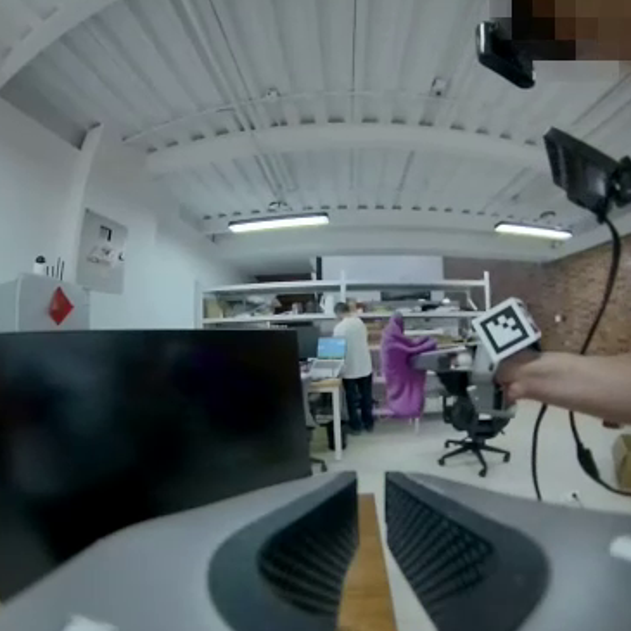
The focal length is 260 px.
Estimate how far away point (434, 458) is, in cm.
202.7
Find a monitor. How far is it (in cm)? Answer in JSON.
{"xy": [146, 415], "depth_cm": 25.9}
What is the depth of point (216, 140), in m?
1.564
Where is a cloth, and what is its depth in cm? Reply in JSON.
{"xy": [403, 381], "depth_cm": 41.6}
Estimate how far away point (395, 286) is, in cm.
310.2
